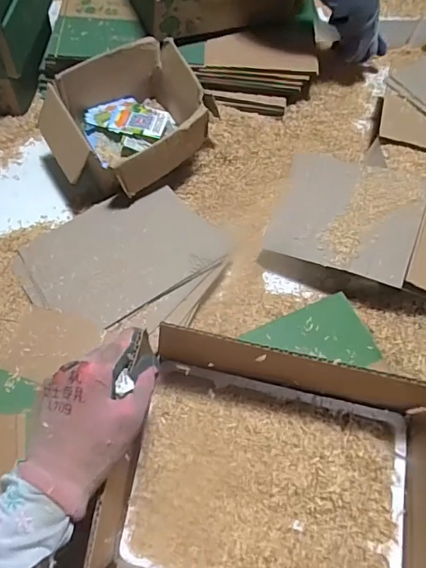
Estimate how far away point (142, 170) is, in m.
0.625
